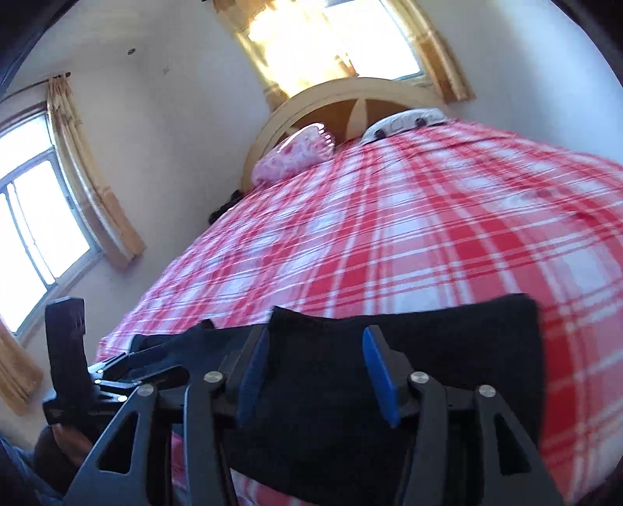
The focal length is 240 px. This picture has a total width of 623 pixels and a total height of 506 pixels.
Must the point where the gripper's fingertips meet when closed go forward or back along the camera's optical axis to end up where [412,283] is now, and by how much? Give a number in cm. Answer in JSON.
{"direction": "forward", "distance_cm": 7.4}

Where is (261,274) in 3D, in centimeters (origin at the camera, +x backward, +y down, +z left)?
(-43.8, 1.5, 9.7)

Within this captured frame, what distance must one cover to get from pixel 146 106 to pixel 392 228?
2.736m

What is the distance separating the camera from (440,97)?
126.8 cm

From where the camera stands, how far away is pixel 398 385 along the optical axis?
0.072 m

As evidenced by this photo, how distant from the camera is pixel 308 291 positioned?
281mm

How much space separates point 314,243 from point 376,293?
235mm

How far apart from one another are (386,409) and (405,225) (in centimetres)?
28.7

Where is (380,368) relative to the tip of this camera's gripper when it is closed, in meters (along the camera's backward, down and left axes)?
(0.041, 0.004, -0.026)

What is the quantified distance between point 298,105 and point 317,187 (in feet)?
3.995

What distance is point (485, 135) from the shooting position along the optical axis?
63.0 cm

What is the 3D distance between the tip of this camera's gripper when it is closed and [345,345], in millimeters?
51

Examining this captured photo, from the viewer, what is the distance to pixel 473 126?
849 millimetres

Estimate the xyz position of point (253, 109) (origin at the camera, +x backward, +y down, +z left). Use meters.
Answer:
(-1.669, -1.339, 0.511)

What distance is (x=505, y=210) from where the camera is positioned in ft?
0.741

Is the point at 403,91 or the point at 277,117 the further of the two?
the point at 277,117

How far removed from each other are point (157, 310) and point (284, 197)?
0.645m

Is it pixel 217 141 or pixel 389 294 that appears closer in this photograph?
pixel 389 294

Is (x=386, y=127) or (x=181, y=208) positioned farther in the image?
(x=181, y=208)

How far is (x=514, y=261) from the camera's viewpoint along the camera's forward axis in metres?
0.156

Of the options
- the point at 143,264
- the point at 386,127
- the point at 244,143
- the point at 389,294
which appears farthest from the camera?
the point at 244,143

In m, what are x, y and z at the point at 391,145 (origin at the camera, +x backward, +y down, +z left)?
(-0.980, -0.568, -0.367)

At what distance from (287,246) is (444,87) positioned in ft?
5.883

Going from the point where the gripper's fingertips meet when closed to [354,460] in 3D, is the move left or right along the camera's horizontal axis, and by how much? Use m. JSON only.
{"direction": "right", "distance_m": 0.022}

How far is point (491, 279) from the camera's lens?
0.158m

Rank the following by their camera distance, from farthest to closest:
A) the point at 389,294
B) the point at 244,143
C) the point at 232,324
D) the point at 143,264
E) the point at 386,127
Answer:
1. the point at 244,143
2. the point at 143,264
3. the point at 386,127
4. the point at 232,324
5. the point at 389,294

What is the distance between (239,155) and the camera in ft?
6.313
